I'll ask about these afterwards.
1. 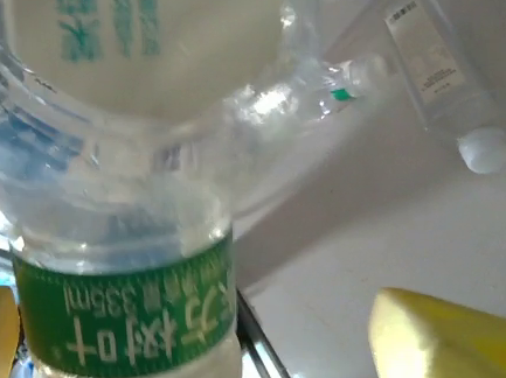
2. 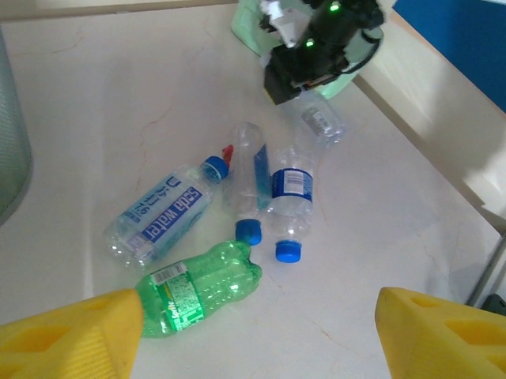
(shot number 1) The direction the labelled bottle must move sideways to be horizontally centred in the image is left.
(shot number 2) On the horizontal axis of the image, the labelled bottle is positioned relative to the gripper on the left.
